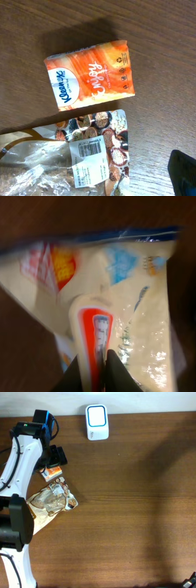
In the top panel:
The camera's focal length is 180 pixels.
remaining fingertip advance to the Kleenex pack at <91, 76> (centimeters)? 8.0 cm
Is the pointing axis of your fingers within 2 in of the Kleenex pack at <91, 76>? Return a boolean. true
